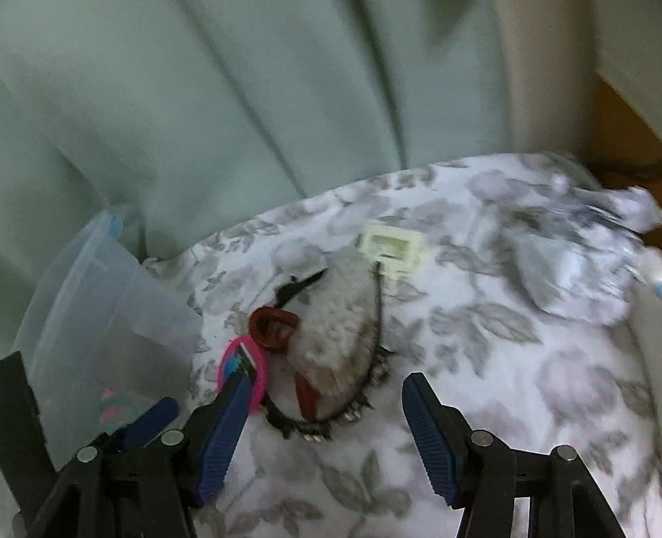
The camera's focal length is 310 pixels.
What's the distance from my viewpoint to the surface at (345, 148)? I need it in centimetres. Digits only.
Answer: 28.5
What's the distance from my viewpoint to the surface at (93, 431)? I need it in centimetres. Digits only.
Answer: 16.5
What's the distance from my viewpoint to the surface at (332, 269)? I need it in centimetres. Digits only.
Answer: 18.7
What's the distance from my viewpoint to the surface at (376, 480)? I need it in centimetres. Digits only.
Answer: 16.2
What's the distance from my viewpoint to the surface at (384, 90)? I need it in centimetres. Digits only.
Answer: 23.2
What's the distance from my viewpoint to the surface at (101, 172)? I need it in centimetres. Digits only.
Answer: 29.9
